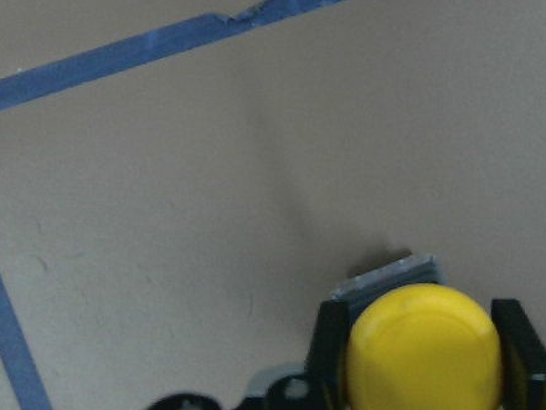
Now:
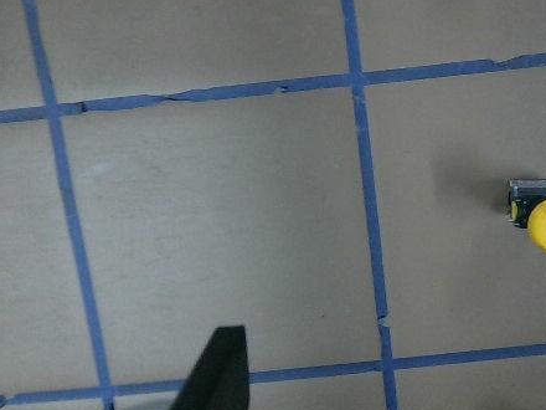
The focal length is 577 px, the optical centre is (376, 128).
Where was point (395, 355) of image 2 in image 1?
out of view
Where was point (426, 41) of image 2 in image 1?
[58, 2]
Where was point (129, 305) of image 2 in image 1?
out of view
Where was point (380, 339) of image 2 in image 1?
out of view
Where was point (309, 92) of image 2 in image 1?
out of view
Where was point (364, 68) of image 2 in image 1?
out of view
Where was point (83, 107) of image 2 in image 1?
out of view
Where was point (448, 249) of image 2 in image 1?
out of view
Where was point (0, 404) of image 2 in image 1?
out of view
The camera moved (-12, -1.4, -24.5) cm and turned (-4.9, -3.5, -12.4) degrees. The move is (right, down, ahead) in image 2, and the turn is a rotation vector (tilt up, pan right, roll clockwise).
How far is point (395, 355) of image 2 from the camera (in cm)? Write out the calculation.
In image 1: out of view, so can't triangulate
Estimated depth ≈ 48.2 cm
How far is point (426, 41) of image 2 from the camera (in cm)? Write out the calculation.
In image 1: (58, 2)
Lens distortion: small
Without the rotation = (58, 2) rotated by (4.9, 3.5, 12.4) degrees = (134, -108)
Parallax in x = 134 − 426 = -292 px
Pixels from centre = 134 − 376 = -242 px
Depth = (focal length × move right − pixels from centre × move ahead) / parallax = (577 × (-12) − (-242) × (-24.5)) / (-292) = (-6924 − 5929) / (-292) = -12853 / (-292) = 44.0 cm
